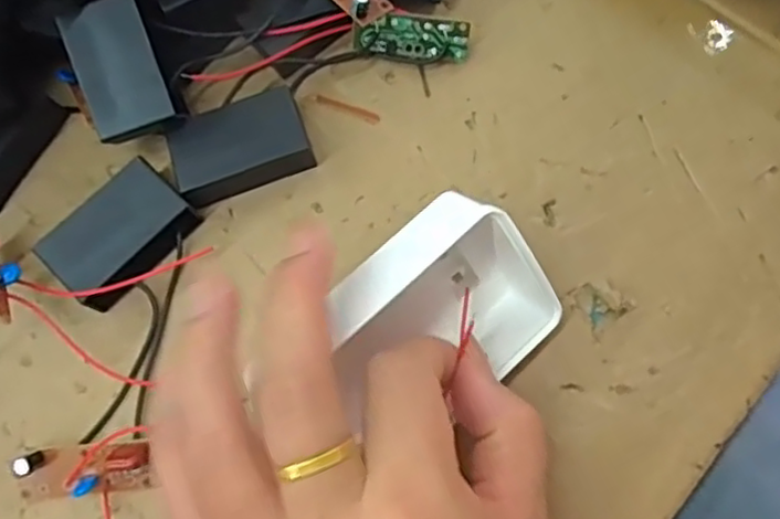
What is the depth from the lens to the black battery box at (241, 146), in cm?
26.4
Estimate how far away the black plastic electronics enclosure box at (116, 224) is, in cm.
25.3
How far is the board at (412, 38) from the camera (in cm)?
27.6
